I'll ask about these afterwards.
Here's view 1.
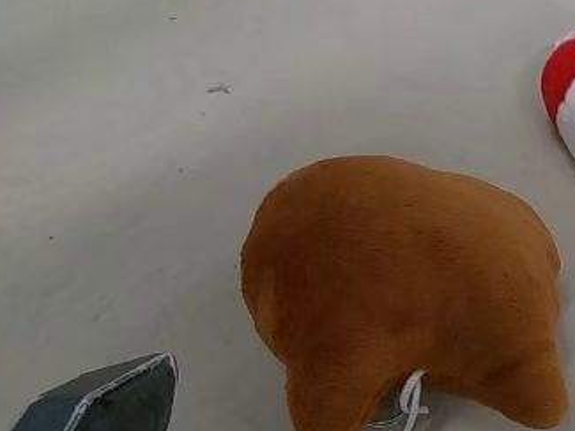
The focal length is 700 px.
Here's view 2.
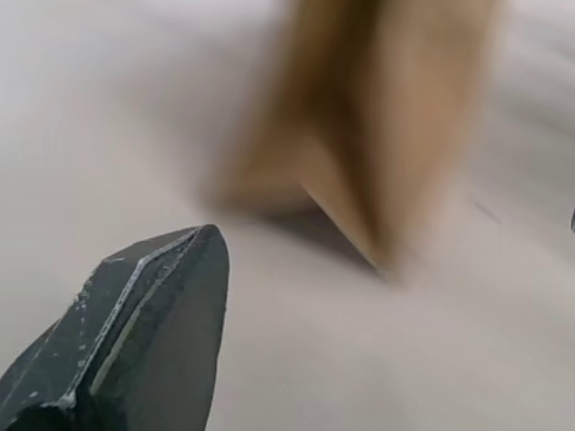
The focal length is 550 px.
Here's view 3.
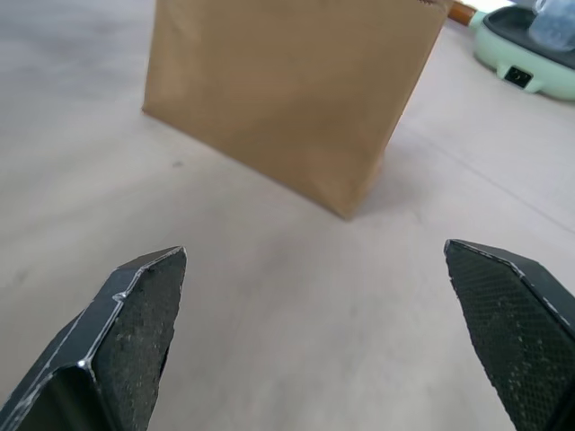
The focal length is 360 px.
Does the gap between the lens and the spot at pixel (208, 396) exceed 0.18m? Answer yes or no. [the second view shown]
No.
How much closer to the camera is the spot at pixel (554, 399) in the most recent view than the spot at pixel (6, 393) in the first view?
0.141m.
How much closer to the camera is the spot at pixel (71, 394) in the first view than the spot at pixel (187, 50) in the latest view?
0.179m.
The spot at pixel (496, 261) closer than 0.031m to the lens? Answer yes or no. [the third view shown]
No.
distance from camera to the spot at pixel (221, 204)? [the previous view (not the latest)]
0.192m.
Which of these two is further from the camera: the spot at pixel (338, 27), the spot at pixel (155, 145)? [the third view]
The spot at pixel (155, 145).
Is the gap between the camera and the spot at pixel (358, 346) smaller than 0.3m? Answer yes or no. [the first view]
Yes.
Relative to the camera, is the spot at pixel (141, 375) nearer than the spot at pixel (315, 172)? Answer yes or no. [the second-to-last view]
Yes.
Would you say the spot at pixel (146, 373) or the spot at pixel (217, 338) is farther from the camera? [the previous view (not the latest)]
The spot at pixel (217, 338).
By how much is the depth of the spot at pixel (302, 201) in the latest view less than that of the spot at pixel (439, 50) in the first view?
0.044m.
